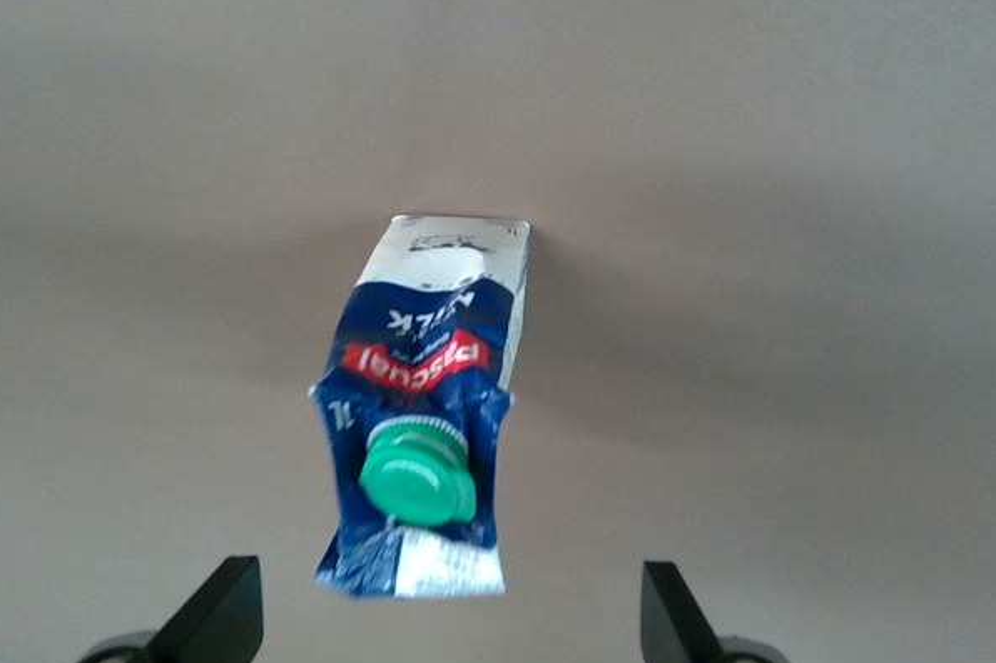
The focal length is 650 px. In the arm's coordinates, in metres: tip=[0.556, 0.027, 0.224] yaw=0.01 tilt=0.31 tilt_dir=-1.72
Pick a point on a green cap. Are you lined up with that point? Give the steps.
Green cap: at (416, 480)
Going straight down, the gripper lands at: (468, 499)
Offset right in the picture ≈ -0.015 m
Offset up in the picture ≈ 0.007 m
Picture right, in the arm's axes = (cos(yaw), sin(yaw)) = (cos(0.01), sin(0.01)) = (1.000, 0.010)
Picture up, in the arm's axes = (-sin(yaw), cos(yaw)) = (-0.010, 1.000)
Move = offset right · picture right + offset up · picture up = -0.015 · (1.000, 0.010) + 0.007 · (-0.010, 1.000) = (-0.015, 0.007) m
Target = tip + move = (0.556, 0.027) + (-0.015, 0.007) = (0.541, 0.034) m
Distance to move = √((-0.015)² + 0.007²) = 0.017 m
Lined up (within 0.02 m)? 0.017 < 0.02, so yes
